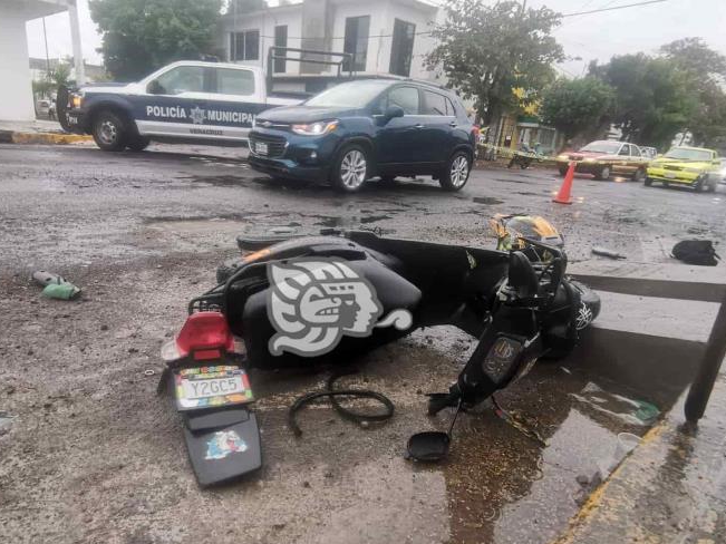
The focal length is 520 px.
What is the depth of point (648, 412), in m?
2.44
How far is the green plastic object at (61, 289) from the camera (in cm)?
312.7
